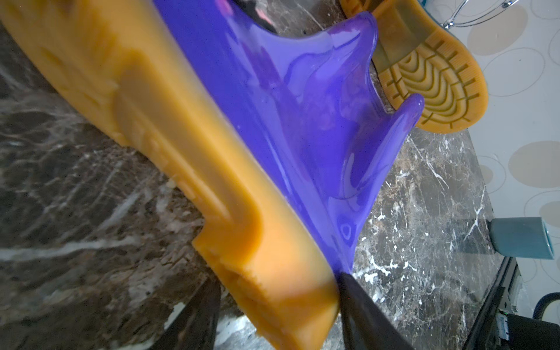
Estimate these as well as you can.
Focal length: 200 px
Q1. The sole at 424,63, left or right of the fingertips, and how much? (Unit: millimeters)
A1. 177 millimetres to the right

Q2. What is the depth value of the sole at 424,63? (Unit: millimeters)
A2. about 234 millimetres

Q3. Please tell me if, in the camera image, the end effector must shift up or down to be aimed at the sole at 424,63.
A3. up

